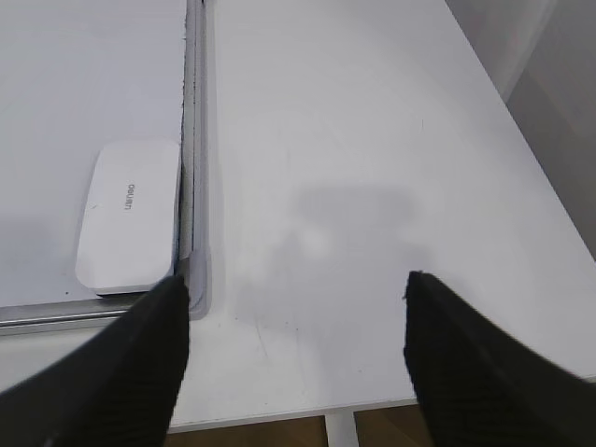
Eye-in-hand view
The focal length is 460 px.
Please report the distance between the lens and the white table located at (373, 140). Give it in inches. Just the number.
16.9

What's the depth of the spot at (385, 345) in this frame? Give it in inches. Just the number.
12.5

If you measured from the camera, would the spot at (503, 241) or the spot at (370, 95) be closer?
spot at (503, 241)

What depth does the camera see the spot at (66, 92) at? Give it in inches. Just the number.
17.2

Which is the far one, the spot at (405, 196) or the spot at (333, 397)?
spot at (405, 196)

